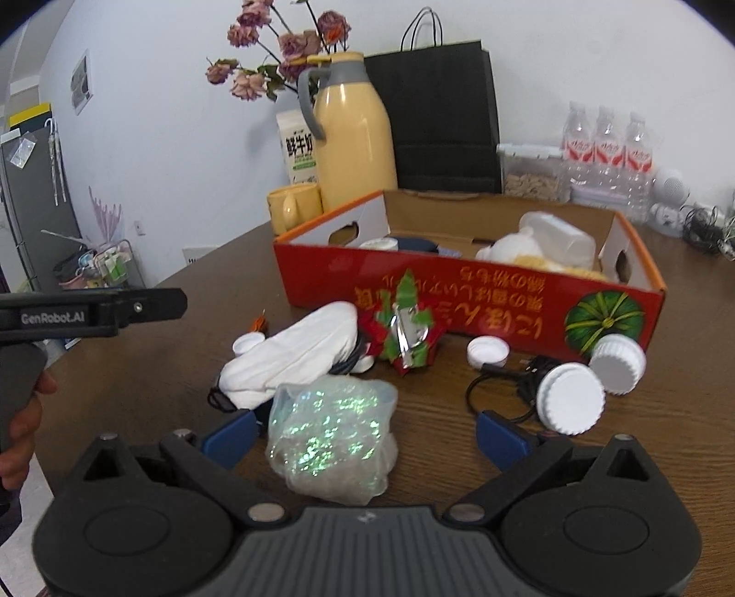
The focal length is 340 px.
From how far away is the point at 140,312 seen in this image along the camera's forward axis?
148 mm

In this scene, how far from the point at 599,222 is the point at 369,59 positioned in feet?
1.693

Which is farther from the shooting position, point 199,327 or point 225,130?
point 225,130

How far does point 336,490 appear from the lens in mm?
119

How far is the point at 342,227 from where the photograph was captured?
39.1 cm

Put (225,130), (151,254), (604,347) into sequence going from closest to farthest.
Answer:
1. (604,347)
2. (225,130)
3. (151,254)

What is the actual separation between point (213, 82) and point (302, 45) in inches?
10.74

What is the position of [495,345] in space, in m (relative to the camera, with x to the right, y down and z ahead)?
(0.091, 0.010, 0.234)

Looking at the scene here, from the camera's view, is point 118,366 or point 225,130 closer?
point 118,366

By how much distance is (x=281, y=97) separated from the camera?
0.728 m

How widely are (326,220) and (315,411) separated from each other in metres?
0.281

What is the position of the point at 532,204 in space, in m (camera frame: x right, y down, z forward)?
(0.201, -0.156, 0.365)

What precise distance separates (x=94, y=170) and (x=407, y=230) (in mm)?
2017

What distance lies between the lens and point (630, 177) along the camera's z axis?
1.455 ft

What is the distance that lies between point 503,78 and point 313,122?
396 millimetres

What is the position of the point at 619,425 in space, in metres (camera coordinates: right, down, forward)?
(0.158, 0.059, 0.166)

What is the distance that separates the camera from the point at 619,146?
16.92 inches

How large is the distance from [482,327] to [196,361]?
0.810 feet

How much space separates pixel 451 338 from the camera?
26.5cm

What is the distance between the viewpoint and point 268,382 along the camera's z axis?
19.5 centimetres

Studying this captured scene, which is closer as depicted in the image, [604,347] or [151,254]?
[604,347]

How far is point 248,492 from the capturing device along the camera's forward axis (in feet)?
0.201

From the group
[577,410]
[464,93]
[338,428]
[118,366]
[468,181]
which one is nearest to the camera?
[338,428]
